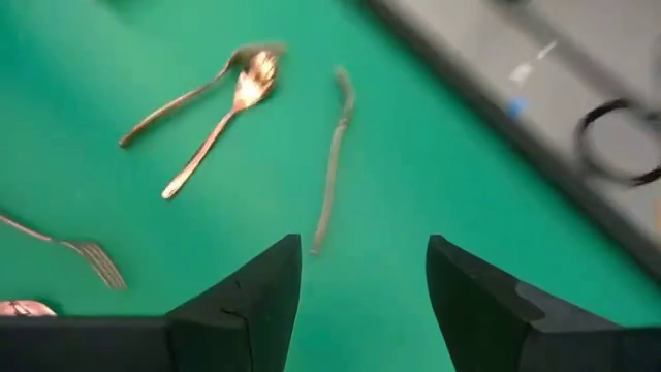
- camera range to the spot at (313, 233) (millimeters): 286
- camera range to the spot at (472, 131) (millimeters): 321
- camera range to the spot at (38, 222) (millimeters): 283
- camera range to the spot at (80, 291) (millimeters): 266
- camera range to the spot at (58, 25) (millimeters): 350
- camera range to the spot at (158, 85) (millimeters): 329
